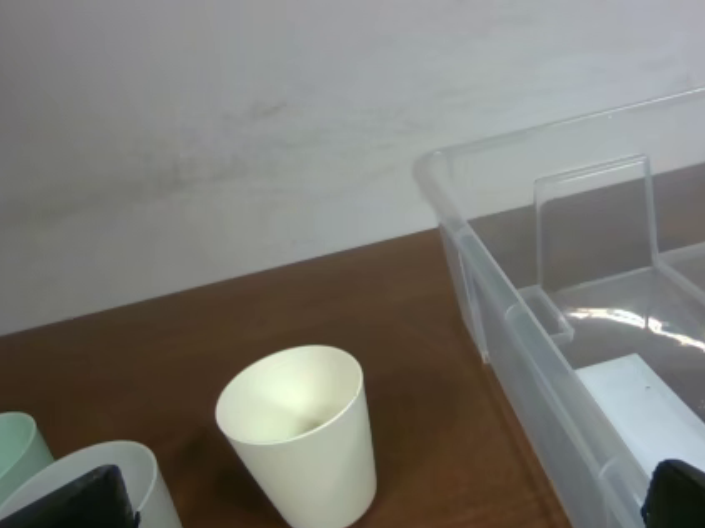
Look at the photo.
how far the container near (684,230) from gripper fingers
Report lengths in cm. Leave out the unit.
44.5
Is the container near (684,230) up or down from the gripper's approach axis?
down
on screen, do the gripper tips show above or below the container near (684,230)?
below
